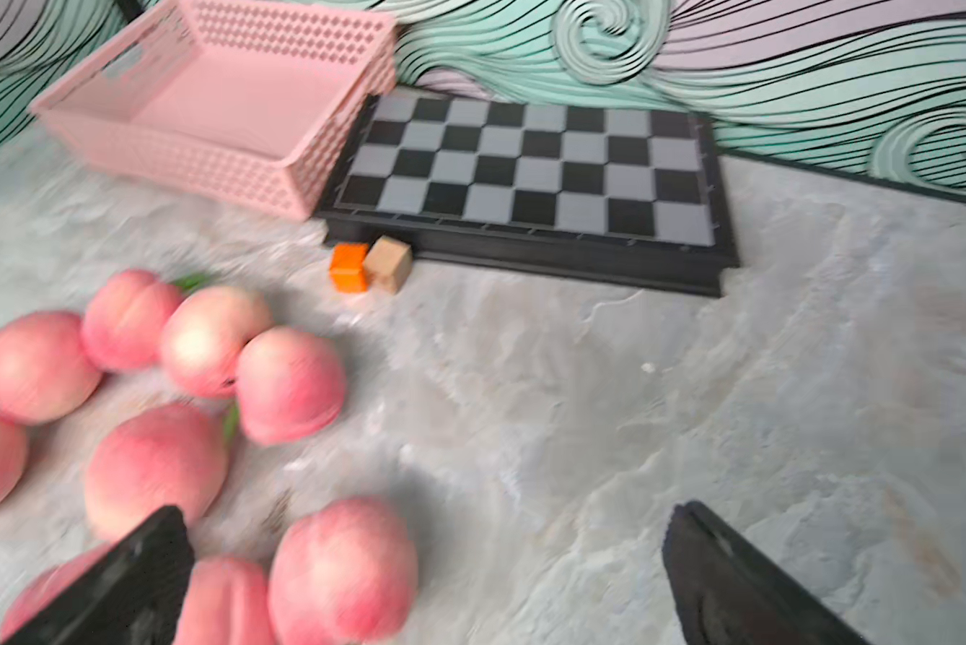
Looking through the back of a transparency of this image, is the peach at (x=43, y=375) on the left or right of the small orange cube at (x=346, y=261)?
Right.
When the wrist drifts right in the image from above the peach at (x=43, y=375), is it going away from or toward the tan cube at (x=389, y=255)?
Toward.
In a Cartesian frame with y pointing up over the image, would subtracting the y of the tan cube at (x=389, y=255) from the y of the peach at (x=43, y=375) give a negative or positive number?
Negative.
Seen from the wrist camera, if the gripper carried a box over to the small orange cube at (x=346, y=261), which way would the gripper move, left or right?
Left.
